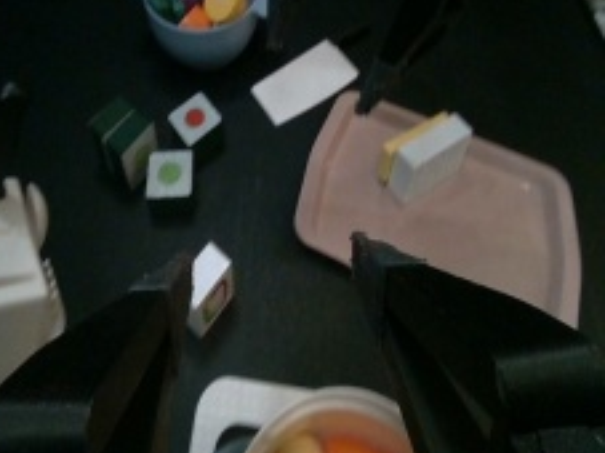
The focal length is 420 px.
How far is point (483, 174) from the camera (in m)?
0.371
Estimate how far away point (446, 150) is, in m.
0.338
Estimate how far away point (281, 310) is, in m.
0.308
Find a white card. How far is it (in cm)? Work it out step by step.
Location: (305, 83)
Edges: (264, 109), (345, 57)
Size in the image = √((345 - 264)² + (109 - 57)²) = 96 px
Physical size ≈ 10.1 cm
Depth = focal length · physical size / size in the image = 420 · 10.1 / 96 = 44.2 cm
